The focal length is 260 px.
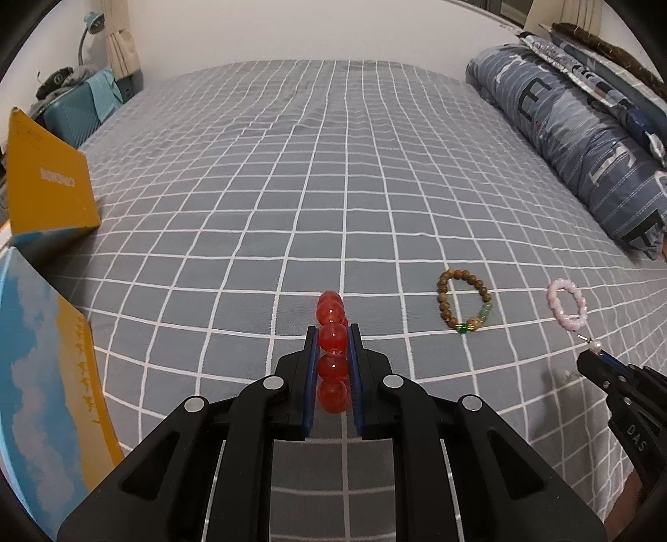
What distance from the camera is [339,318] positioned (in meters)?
0.121

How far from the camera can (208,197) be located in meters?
0.280

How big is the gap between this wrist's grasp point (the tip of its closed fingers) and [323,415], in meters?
0.058

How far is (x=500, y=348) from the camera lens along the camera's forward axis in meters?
0.173

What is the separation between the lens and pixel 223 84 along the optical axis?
1.982ft

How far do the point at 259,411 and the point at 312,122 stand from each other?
50.9 cm

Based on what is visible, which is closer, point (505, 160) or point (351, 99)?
point (505, 160)

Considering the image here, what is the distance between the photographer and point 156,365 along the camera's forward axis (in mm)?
153

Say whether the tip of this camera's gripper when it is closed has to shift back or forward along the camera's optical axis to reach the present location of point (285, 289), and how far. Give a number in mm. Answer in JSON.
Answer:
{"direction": "forward", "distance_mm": 72}

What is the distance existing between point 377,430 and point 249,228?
0.227m

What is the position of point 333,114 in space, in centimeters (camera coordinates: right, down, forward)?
(0.5, -34.6, 47.8)

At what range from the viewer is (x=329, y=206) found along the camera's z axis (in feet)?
0.902

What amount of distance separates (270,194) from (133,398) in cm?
25.4

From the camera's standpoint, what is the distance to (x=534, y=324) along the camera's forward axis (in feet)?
0.610

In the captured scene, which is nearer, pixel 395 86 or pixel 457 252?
pixel 457 252

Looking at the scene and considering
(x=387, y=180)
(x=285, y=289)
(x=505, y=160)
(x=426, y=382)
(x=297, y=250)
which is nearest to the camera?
(x=426, y=382)

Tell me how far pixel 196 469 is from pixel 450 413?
0.072 meters

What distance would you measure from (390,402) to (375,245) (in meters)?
0.184

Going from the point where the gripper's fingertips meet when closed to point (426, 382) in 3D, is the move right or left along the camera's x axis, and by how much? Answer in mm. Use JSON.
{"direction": "right", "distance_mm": 67}

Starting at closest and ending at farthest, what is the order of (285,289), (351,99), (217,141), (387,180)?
(285,289)
(387,180)
(217,141)
(351,99)

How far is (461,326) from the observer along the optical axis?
0.595ft

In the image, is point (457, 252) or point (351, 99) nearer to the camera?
point (457, 252)

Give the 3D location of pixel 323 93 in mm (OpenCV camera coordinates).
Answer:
(-22, -485, 567)

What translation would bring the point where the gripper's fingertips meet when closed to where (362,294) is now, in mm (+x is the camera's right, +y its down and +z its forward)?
(25, -18, 73)

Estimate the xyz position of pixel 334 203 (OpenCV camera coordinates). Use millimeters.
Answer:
(4, -79, 279)

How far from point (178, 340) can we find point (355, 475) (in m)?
0.158

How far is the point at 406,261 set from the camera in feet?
0.747
